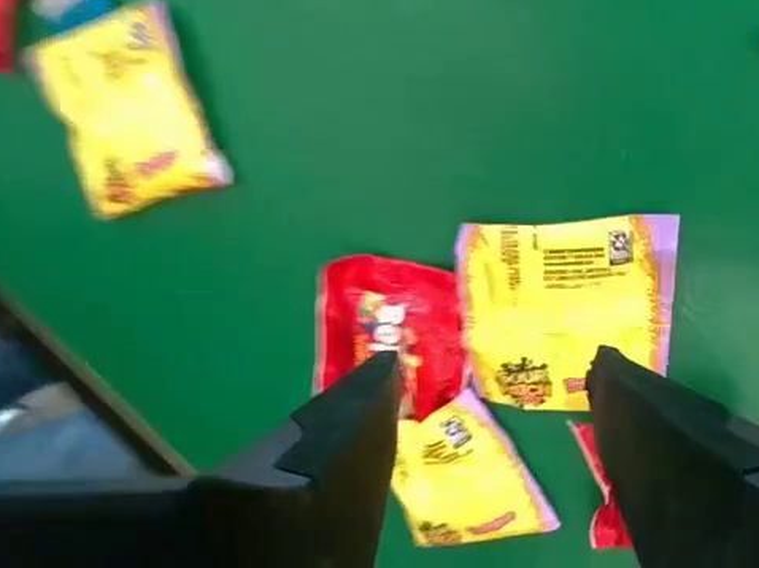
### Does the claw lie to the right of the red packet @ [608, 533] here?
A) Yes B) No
B) No

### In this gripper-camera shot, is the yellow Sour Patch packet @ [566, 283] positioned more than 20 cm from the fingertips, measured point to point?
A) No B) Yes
A) No

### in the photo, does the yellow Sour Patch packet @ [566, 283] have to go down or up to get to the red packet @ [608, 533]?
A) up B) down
B) down

